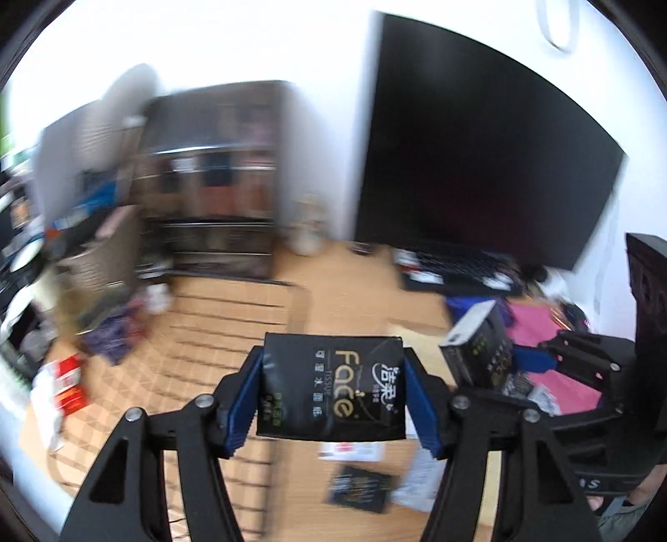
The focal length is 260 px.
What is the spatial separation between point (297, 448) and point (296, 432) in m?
0.197

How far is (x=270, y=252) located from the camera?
40.4 centimetres

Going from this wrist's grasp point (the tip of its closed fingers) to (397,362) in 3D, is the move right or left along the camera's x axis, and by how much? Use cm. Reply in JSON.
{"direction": "right", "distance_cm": 2.9}

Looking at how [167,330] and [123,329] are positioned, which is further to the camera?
[167,330]

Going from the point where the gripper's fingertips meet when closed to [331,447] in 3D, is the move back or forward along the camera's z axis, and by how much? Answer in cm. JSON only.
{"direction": "forward", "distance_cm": 11.5}

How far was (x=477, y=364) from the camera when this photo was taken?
11.6cm

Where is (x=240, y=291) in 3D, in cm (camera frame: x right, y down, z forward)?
(-15.2, 1.3, 41.4)

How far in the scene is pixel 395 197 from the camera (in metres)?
0.325

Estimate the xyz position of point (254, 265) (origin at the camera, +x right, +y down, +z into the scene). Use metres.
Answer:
(-0.130, -0.030, 0.420)

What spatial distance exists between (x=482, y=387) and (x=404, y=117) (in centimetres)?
29.1

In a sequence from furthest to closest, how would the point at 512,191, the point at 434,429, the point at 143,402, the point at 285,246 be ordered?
the point at 285,246
the point at 512,191
the point at 143,402
the point at 434,429

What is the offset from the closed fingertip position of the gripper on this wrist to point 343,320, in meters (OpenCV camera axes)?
(0.020, 0.022, 0.258)

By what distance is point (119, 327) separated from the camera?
0.864 ft

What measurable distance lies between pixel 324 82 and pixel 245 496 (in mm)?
590

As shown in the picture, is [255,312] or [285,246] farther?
[285,246]

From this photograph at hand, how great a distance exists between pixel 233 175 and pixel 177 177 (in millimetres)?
93

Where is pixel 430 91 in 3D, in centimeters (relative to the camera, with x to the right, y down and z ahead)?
(12.1, -23.2, 22.7)

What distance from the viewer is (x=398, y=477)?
22.0 centimetres

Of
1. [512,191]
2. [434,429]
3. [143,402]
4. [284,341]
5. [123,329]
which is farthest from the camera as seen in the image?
[512,191]

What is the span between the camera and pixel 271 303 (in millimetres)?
401

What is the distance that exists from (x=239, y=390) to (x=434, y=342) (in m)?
0.310

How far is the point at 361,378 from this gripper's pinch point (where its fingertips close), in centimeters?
3.2

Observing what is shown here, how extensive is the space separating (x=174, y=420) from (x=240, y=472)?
21.7cm

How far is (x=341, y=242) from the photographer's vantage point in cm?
54.4

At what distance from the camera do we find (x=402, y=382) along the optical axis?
102 mm

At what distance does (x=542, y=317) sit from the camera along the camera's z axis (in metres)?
0.419

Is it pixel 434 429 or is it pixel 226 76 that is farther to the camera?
pixel 226 76
